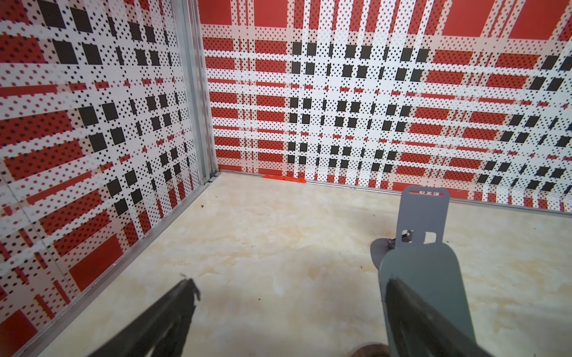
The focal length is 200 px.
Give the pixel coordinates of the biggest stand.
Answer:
[422, 211]

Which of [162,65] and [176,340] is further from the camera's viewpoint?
[162,65]

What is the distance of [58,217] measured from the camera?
245 millimetres

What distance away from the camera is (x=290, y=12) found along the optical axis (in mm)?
393

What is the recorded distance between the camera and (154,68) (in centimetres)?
35.9

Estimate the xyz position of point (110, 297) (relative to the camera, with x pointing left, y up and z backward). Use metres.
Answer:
(0.208, -0.130, -0.232)

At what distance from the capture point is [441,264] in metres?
0.13

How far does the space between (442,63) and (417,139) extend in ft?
0.49

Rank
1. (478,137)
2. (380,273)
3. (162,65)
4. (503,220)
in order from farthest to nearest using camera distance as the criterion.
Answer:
(478,137) > (503,220) > (162,65) > (380,273)

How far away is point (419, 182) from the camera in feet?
1.71

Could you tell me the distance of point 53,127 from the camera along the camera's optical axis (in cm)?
23.1

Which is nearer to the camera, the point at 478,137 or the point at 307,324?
the point at 307,324

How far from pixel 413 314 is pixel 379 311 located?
19.7 cm

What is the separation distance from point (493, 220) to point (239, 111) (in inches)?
23.03

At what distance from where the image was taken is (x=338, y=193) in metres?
0.46

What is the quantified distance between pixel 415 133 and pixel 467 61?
15.0 cm

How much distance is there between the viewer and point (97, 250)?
0.972 ft

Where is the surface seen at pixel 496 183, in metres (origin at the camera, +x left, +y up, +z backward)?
(-0.507, -0.015, -0.495)
